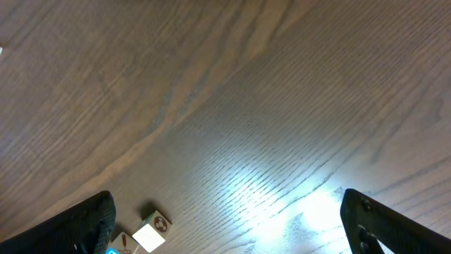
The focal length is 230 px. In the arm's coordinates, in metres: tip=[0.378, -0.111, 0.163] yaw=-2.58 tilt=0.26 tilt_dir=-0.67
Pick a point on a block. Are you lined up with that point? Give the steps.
Block: pixel (151, 235)
Spot straight below the gripper: (237, 128)
Offset right in the picture: about -0.100 m
Offset up in the picture: about -0.129 m
Picture right, in the arm's axes = (cos(yaw), sin(yaw)) = (cos(-2.58), sin(-2.58)) = (-0.846, -0.533)
Picture up, in the arm's axes = (-sin(yaw), cos(yaw)) = (0.533, -0.846)
Move = offset right * picture right + offset up * picture up = -0.100 * (-0.846, -0.533) + (-0.129) * (0.533, -0.846) = (0.016, 0.162) m
Goal = tip + move = (0.378, -0.111) + (0.016, 0.162) = (0.394, 0.051) m
Distance to move = sqrt(0.016^2 + 0.162^2) = 0.163 m
Lined up (within 0.02 m)? 0.163 >= 0.02, so no
